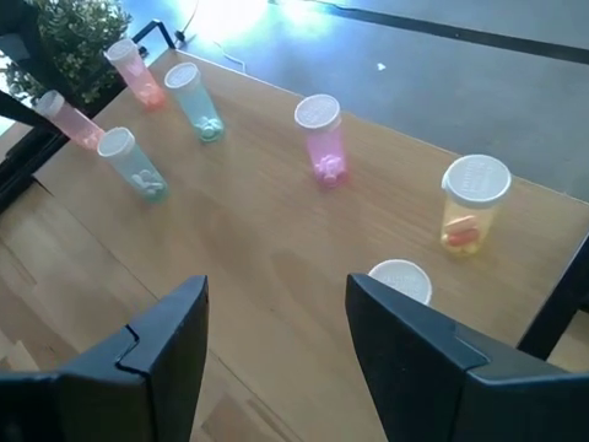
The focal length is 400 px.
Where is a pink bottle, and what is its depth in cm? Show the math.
Position in the image: (318, 118)
Endpoints: (306, 143), (342, 138)
Size in the image = sqrt((342 - 306)**2 + (143 - 138)**2) = 36 px
Real size ~ 2.1 cm
Distance from the camera = focal length * real size / size in the image = 400 * 2.1 / 36 = 23.3 cm
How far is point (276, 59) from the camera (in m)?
1.907
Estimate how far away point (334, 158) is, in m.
0.254
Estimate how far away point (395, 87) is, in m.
1.591
